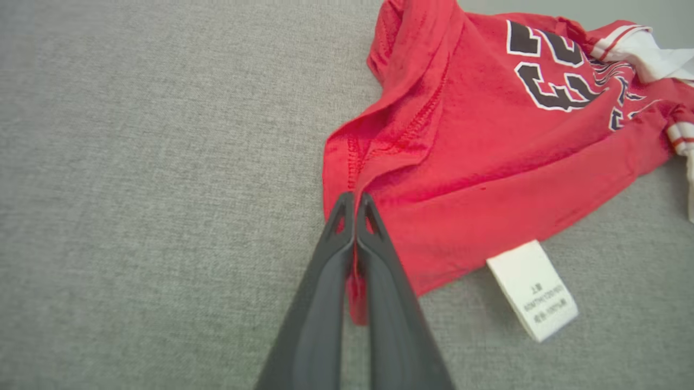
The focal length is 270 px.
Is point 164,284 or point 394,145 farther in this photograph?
point 394,145

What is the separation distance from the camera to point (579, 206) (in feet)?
0.46

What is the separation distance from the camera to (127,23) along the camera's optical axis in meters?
0.17

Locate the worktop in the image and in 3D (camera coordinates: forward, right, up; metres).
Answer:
[136, 162], at (0.116, -0.094, 0.010)

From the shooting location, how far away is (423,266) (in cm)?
11.2

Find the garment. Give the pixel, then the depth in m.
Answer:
(487,136), 0.159 m

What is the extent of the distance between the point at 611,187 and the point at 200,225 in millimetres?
222

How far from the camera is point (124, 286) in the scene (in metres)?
0.09

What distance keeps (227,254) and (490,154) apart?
14.5cm

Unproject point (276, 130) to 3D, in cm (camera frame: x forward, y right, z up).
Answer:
(13.7, -3.6, 2.9)

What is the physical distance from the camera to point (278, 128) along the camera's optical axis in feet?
0.45

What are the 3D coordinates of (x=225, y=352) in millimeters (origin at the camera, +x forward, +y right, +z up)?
(91, -43, -59)

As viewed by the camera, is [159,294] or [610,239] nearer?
[159,294]

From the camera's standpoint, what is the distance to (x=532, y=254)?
118 millimetres

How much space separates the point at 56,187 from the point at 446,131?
0.19 m

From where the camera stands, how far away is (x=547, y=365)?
10.5 centimetres

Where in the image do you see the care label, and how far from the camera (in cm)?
(534, 289), 10.8 cm

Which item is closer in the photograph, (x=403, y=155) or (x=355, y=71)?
(x=403, y=155)

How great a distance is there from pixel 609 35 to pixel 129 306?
0.38 m

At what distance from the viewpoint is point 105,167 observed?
0.11 meters
